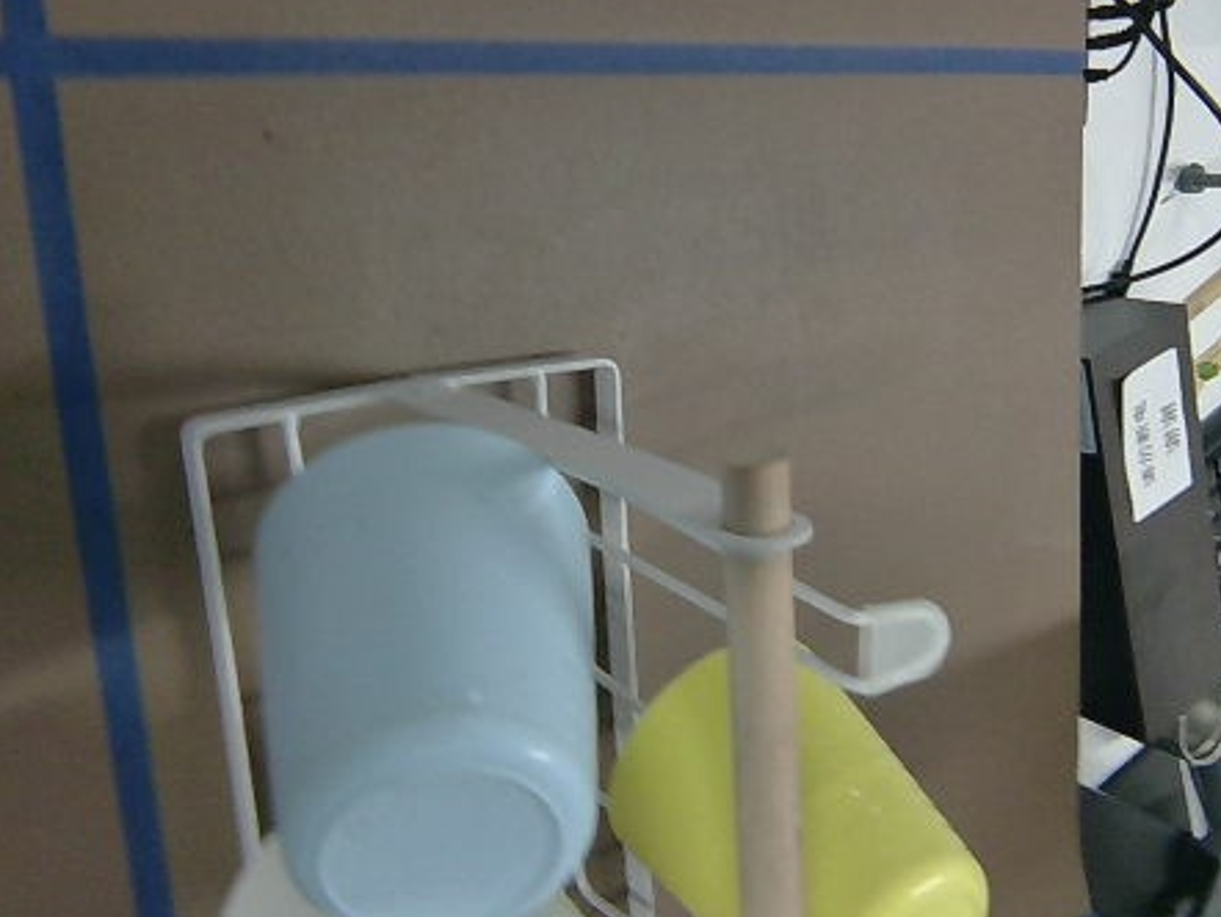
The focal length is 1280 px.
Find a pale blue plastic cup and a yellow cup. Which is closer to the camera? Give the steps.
Pale blue plastic cup: at (424, 597), depth ≈ 24.6 cm
Yellow cup: at (899, 887), depth ≈ 30.0 cm
Depths: 24.6 < 30.0
Closer to the camera: pale blue plastic cup
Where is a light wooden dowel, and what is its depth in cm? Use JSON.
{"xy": [755, 490], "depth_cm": 24.3}
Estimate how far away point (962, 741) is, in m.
0.55
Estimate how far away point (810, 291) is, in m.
0.47
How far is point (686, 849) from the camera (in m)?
0.33
